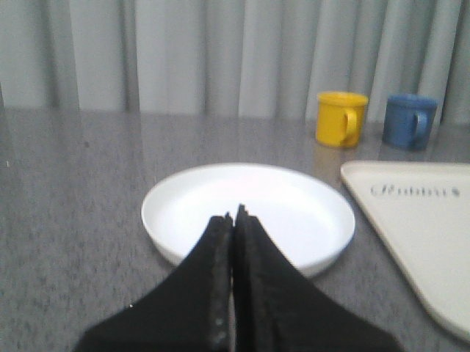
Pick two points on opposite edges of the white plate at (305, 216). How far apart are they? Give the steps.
True span ≈ 17.8 cm
Edge pixels: (142, 208), (354, 225)
Apparent span = √((354 - 142)² + (225 - 208)²) = 213 px
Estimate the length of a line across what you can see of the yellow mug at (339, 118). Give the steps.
True span ≈ 6.6 cm
Edge pixels: (317, 118), (362, 120)
Apparent span = √((362 - 317)² + (120 - 118)²) = 45 px
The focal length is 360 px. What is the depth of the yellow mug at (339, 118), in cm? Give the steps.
Depth = focal length · true span / apparent span = 360 · 6.6 / 45 = 52.8 cm
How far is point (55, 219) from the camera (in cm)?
32.5
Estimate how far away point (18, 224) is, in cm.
31.5
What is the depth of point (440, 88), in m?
0.704
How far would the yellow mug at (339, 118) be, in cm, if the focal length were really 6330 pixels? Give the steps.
Depth = focal length · true span / apparent span = 6330 · 6.6 / 45 = 928.4 cm
